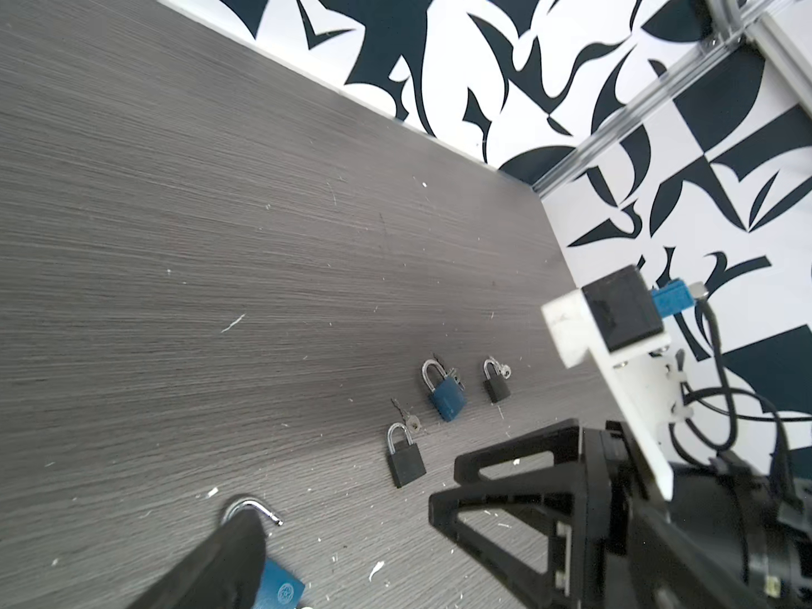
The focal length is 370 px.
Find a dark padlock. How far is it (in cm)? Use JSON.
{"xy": [496, 386], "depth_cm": 47.2}
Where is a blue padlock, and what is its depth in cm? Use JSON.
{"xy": [448, 395], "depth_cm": 40.3}
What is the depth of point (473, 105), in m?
0.665
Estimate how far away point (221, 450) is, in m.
0.259
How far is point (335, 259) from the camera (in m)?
0.396
